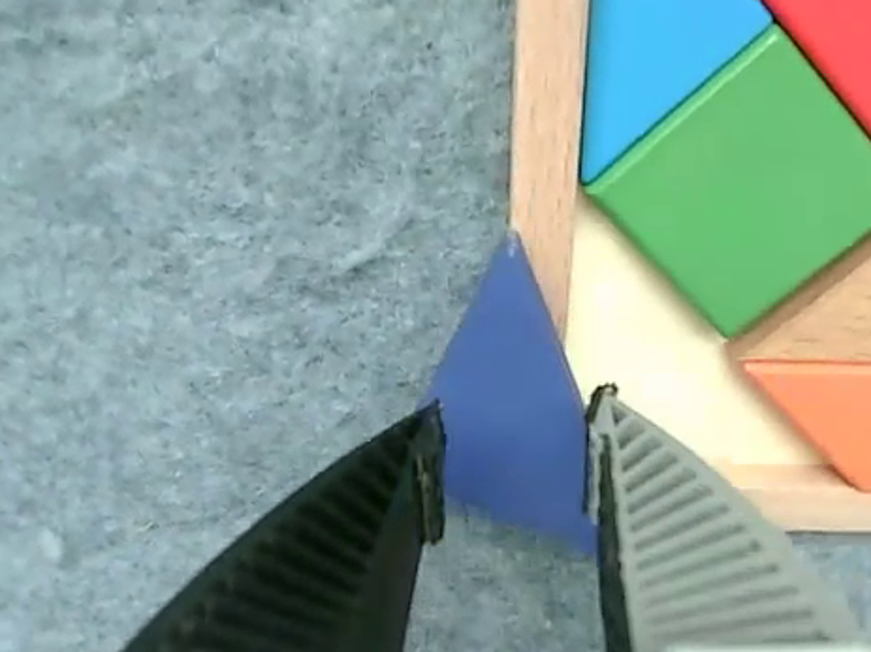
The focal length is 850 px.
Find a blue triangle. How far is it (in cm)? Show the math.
Pixel: (676, 10)
Endpoints: (589, 17), (764, 28)
Size in pixels = √((764 - 589)² + (28 - 17)²) = 175 px
True size ≈ 2.4 cm
Depth = focal length × true size / size in pixels = 850 × 2.4 / 175 = 11.7 cm
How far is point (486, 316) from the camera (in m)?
0.129
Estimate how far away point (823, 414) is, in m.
0.143
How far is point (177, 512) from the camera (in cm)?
16.6
